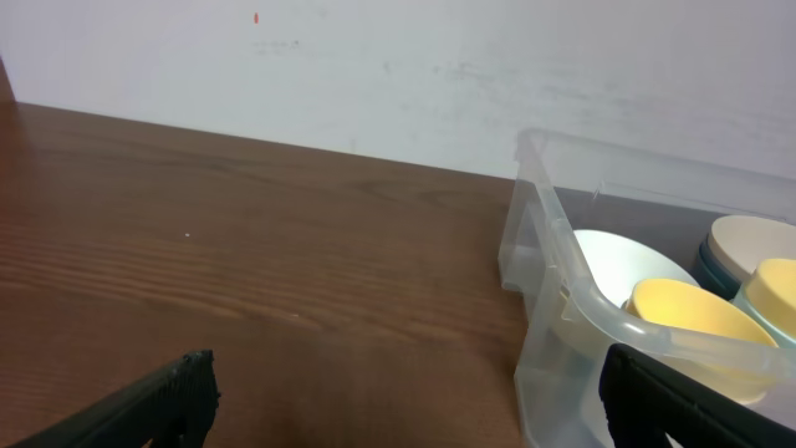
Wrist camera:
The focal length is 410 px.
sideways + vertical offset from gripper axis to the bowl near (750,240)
329 mm right; 106 mm down.
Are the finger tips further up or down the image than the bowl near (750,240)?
Down.
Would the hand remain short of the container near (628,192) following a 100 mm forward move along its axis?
Yep.
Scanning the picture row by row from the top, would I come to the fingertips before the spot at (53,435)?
Yep.
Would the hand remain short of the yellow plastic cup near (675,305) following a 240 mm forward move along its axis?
Nope.
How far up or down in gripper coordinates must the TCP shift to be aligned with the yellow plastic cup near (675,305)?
85 mm down.
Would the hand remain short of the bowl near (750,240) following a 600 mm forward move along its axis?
Nope.
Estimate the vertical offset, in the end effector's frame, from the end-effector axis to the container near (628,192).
80 mm down.
